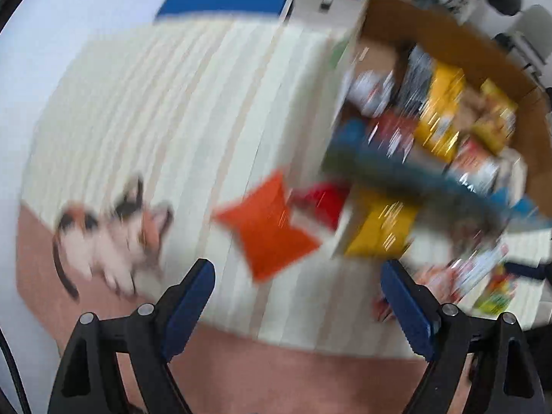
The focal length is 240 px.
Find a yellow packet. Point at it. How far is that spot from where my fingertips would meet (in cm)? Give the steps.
Where the fingertips would meet: pixel (292, 259), depth ≈ 13.1 cm
Yellow packet: pixel (382, 235), depth ≈ 23.9 cm
Forward = object depth − fingertip depth = 23.9 − 13.1 = 10.8 cm
Right of the fingertips ≈ 9.6 cm
Down from the fingertips ≈ 0.6 cm
Distance = √(forward² + right² + down²) = √(10.8² + 9.6² + 0.6²) = 14.5 cm
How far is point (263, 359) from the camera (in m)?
0.24
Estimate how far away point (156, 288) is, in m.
0.25
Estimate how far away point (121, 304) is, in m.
0.25
